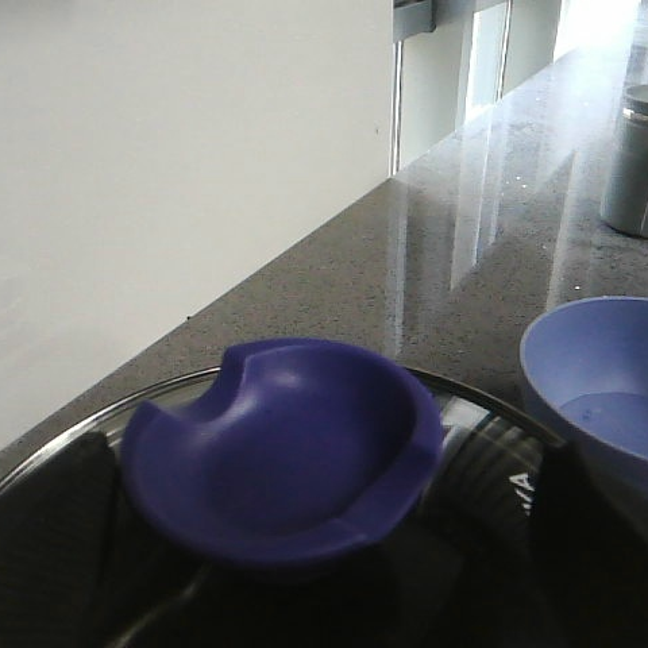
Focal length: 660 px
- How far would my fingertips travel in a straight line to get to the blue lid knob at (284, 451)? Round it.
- I estimate 2 cm.
